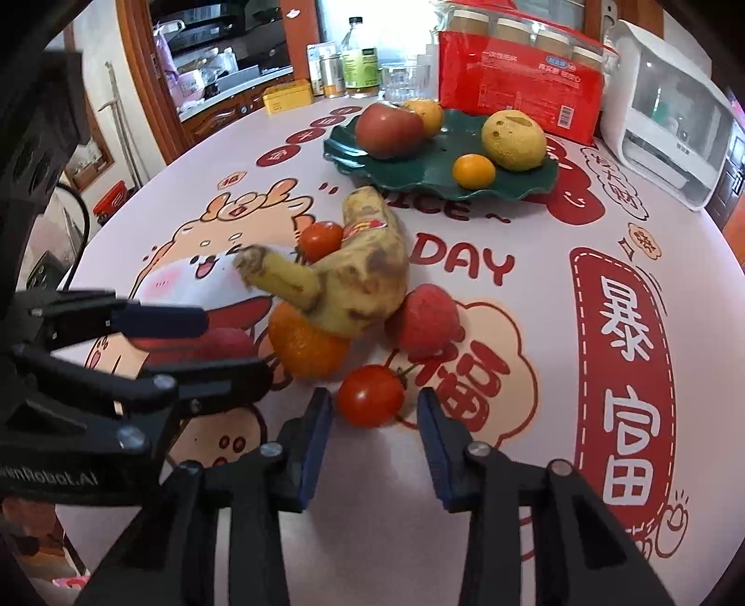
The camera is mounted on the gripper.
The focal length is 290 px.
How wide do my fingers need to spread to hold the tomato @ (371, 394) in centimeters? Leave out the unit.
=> 2.5
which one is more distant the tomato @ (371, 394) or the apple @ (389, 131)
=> apple
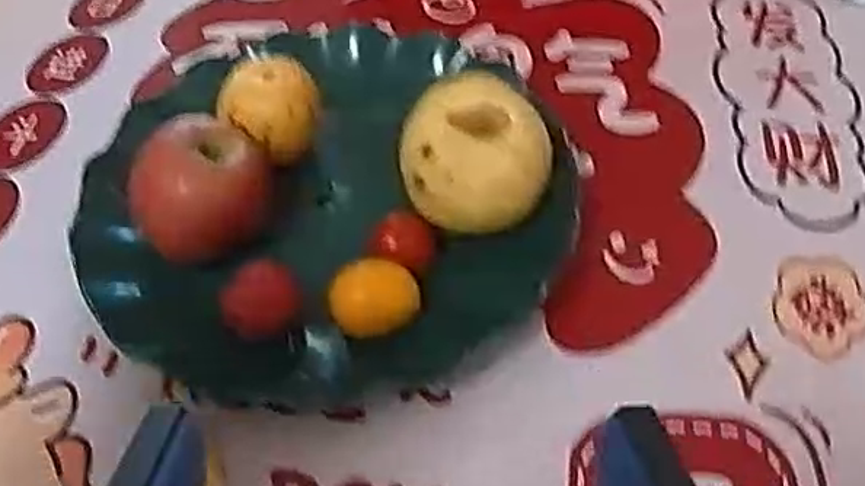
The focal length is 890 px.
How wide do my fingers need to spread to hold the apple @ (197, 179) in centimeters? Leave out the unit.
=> 6.7
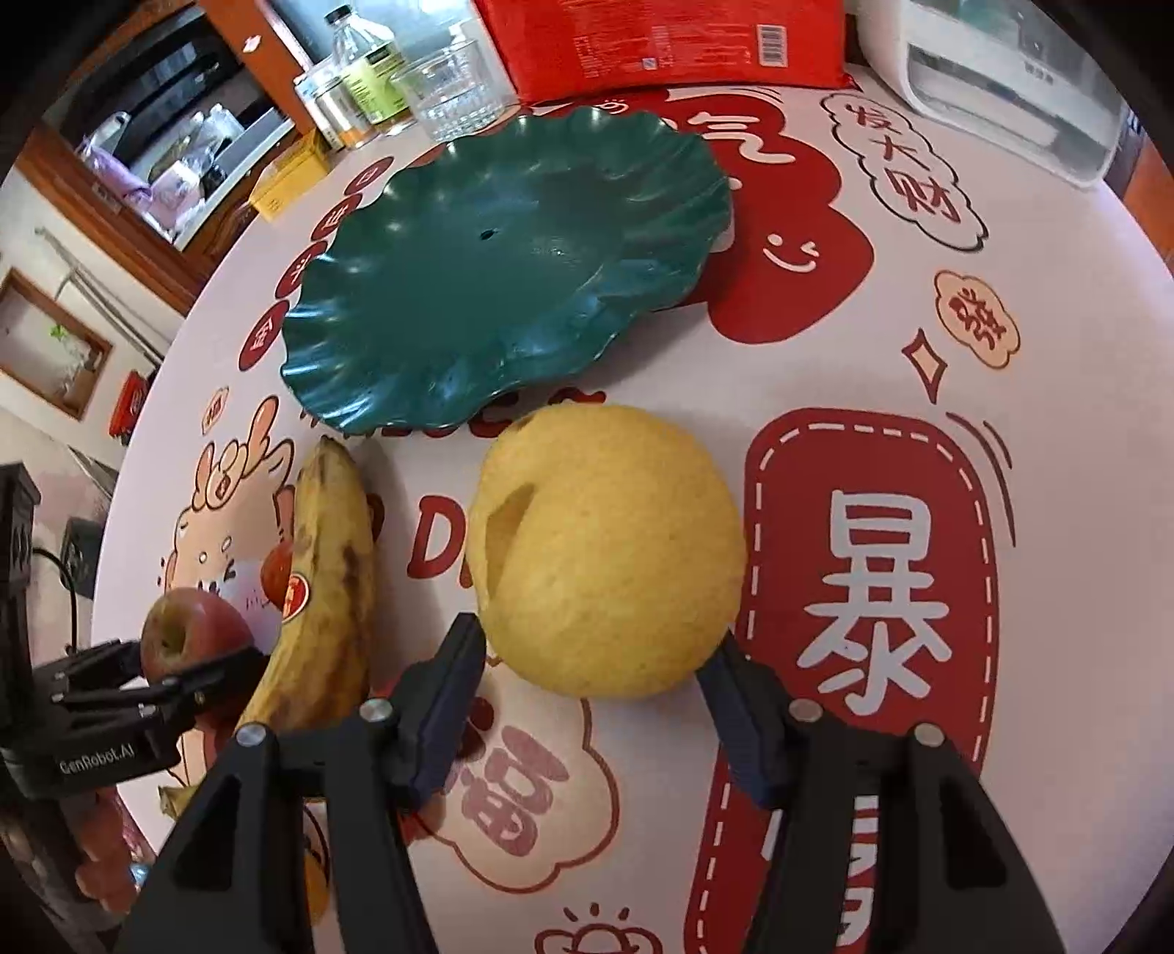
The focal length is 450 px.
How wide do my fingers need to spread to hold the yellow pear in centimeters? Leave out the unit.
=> 5.7
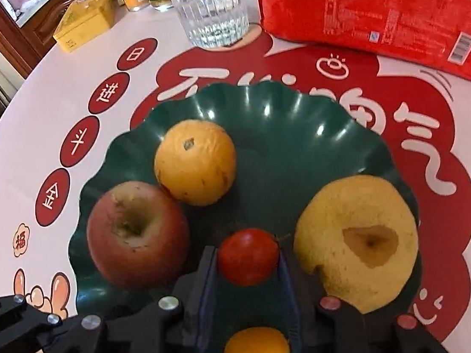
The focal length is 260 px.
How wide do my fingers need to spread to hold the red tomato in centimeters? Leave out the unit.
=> 2.7
